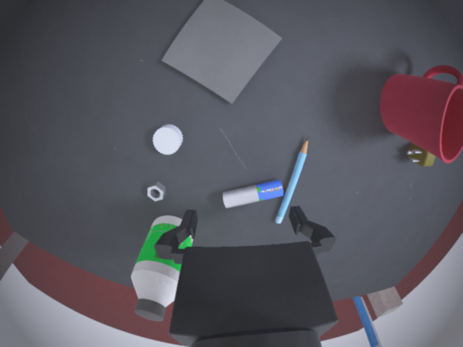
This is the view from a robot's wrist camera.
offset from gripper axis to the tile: left: 2 centimetres; up: 15 centimetres
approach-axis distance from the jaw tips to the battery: 3 centimetres
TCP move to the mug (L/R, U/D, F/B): right: 16 centimetres; up: 12 centimetres; back: 2 centimetres
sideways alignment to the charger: right: 24 centimetres
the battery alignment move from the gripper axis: right: 1 centimetre; up: 0 centimetres
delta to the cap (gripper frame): left: 7 centimetres; up: 6 centimetres; forward: 3 centimetres
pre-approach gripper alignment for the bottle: left: 8 centimetres; down: 4 centimetres
